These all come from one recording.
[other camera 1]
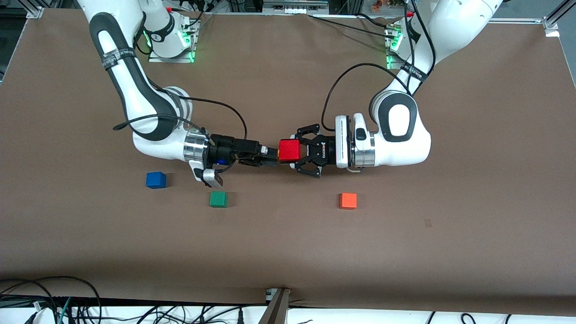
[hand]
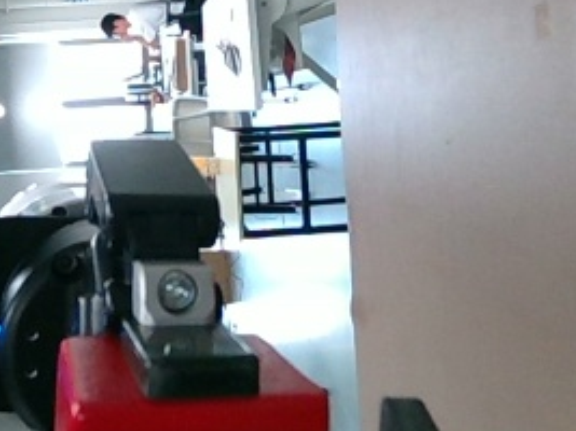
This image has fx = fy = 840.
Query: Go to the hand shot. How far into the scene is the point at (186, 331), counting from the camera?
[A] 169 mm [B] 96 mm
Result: [A] 169 mm
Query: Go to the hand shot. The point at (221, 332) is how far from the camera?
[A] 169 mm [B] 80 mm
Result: [A] 169 mm
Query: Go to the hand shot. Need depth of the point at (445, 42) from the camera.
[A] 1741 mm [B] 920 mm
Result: [B] 920 mm
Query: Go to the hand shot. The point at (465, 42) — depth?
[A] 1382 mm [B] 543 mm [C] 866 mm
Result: [C] 866 mm
